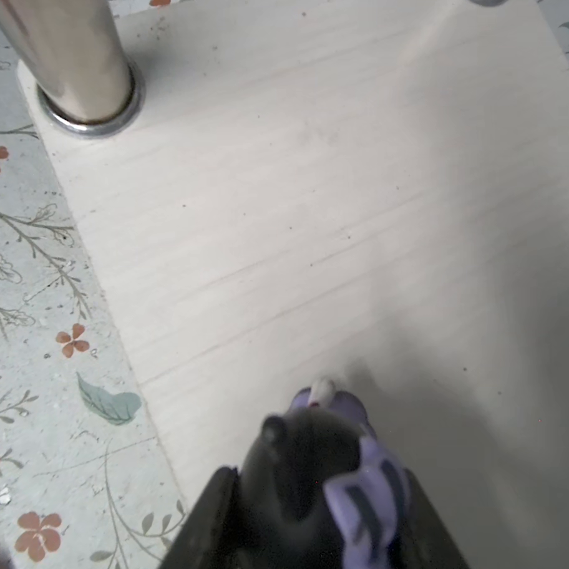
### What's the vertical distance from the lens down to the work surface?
7.7 in

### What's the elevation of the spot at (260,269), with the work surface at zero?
2.5 in

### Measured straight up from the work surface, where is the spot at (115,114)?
2.6 in

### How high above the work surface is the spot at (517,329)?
2.6 in

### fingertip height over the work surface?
3.8 in

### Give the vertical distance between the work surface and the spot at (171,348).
2.5 in

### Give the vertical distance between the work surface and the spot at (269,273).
2.6 in

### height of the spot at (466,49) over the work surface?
2.6 in

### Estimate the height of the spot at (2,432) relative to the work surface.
0.0 in

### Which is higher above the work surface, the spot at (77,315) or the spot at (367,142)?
the spot at (367,142)

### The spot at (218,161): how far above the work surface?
2.5 in

